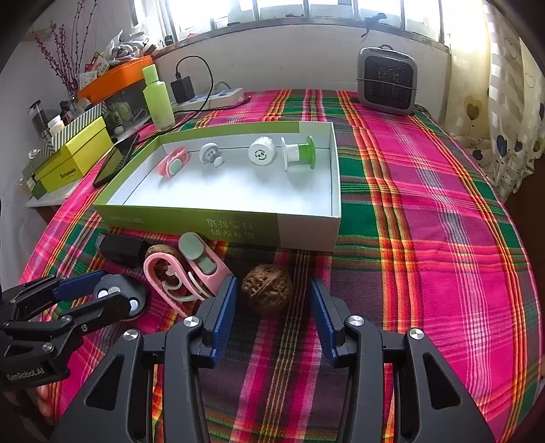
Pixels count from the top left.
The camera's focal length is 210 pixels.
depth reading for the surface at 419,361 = 4.8 centimeters
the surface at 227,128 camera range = 23.5 centimeters
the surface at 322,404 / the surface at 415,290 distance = 9.5 centimeters
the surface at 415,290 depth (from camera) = 11.4 centimeters
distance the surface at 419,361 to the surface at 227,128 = 27.4 centimeters
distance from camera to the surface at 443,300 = 10.4 centimeters
